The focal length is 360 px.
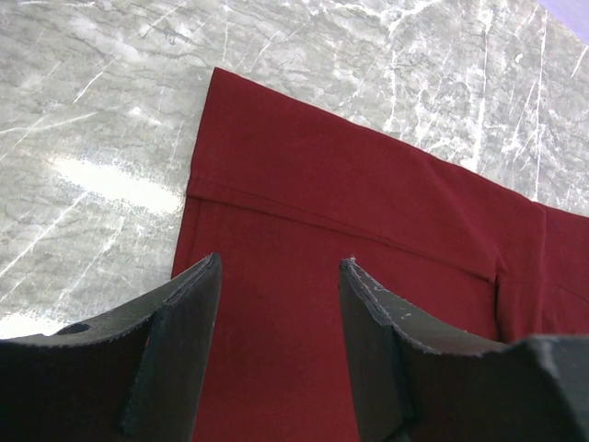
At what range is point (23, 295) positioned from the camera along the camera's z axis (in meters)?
0.24

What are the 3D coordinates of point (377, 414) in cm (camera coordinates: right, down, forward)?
(2.0, 4.4, 8.3)

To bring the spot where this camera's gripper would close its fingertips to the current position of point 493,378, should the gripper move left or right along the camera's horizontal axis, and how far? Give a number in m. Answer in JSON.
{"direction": "right", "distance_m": 0.029}

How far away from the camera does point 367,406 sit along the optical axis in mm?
93

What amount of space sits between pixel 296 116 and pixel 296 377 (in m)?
0.23

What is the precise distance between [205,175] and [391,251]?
7.52 inches

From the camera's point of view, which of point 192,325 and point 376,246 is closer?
point 192,325

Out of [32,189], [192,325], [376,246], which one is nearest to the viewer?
[192,325]

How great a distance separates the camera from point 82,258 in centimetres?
25.1

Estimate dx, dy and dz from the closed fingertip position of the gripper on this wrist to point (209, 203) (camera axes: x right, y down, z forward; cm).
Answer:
(-6.0, -3.3, 13.5)

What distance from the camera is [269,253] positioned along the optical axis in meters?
0.30

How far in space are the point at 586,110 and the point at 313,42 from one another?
1.380 ft

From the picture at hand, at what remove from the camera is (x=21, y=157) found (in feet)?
0.79

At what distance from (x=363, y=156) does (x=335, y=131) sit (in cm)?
3.6

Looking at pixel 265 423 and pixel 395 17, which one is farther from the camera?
pixel 395 17

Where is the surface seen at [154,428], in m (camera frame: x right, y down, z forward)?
(-0.033, 0.048, 0.083)

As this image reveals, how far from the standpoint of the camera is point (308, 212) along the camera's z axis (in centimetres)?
31.7

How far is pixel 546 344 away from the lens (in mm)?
33

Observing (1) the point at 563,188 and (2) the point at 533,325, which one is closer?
(2) the point at 533,325

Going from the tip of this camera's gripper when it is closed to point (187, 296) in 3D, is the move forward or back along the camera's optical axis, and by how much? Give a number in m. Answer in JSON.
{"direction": "back", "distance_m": 0.045}

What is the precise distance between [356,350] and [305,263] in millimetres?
206

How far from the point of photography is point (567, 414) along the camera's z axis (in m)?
0.03

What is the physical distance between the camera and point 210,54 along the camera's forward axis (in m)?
0.29

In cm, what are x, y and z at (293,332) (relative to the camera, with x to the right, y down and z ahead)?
(0.0, 9.4, 30.9)

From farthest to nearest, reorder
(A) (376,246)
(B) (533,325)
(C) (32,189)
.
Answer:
(B) (533,325) > (A) (376,246) > (C) (32,189)

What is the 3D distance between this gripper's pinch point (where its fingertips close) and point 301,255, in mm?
167

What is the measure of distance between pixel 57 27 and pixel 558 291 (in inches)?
22.73
